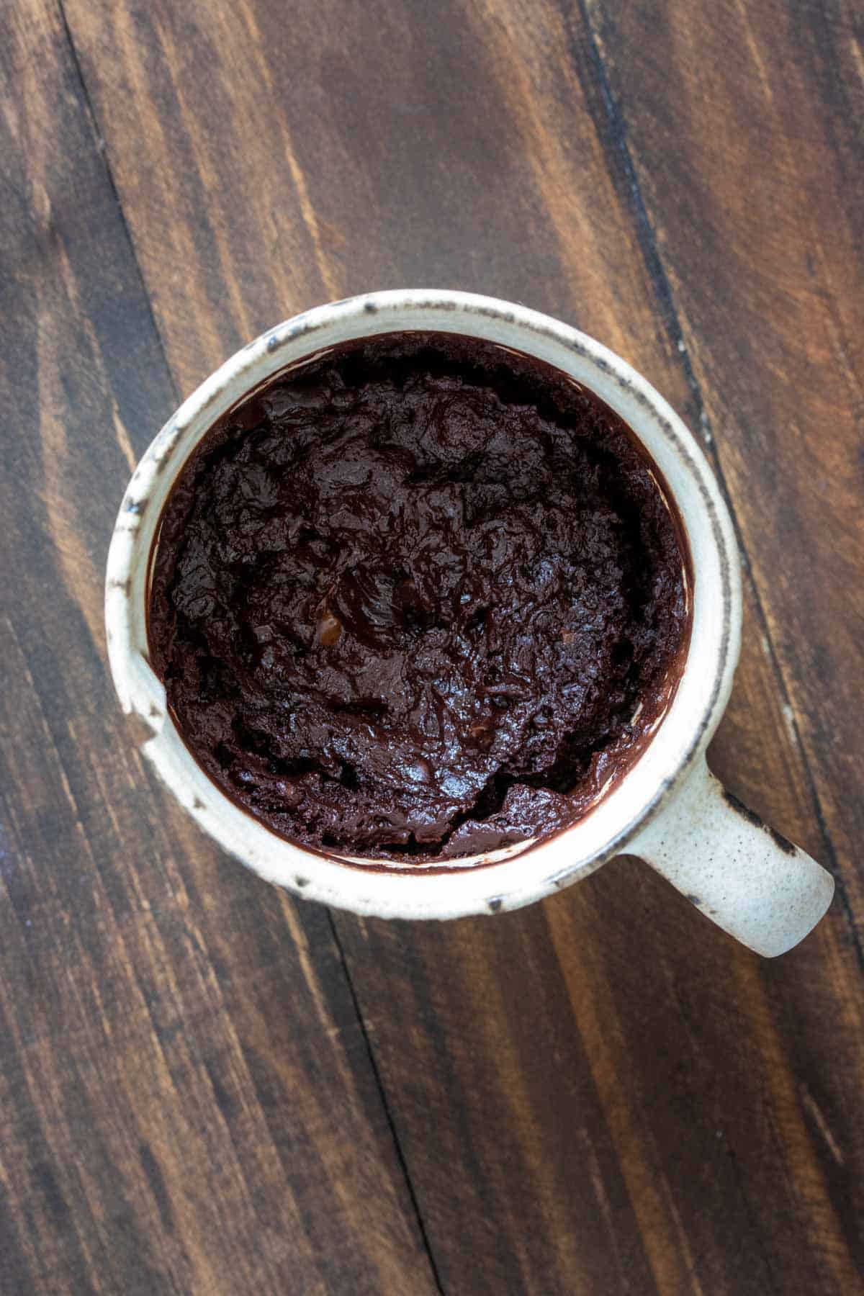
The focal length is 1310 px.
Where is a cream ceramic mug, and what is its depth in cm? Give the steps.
Position in the image: (664, 766)
Endpoints: (183, 403), (805, 932)
Span in pixels = √((805 − 183)² + (932 − 403)²) = 817 px
Real span ≈ 11.6 cm
Depth = focal length × real span ÷ span in pixels = 1310 × 11.6 ÷ 817 = 18.6 cm
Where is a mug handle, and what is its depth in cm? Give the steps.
Position in the image: (734, 866)
Endpoints: (664, 809), (811, 928)
Span in pixels = √((811 − 664)² + (928 − 809)²) = 189 px
Real span ≈ 2.7 cm
Depth = focal length × real span ÷ span in pixels = 1310 × 2.7 ÷ 189 = 18.7 cm
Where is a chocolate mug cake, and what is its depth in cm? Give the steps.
Position in the image: (417, 600)
Endpoints: (160, 678), (677, 523)
Span in pixels = √((677 − 160)² + (678 − 523)²) = 540 px
Real span ≈ 8.9 cm
Depth = focal length × real span ÷ span in pixels = 1310 × 8.9 ÷ 540 = 21.6 cm
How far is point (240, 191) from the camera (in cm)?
23.1
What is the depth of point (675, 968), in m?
0.24
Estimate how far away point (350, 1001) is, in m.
0.24
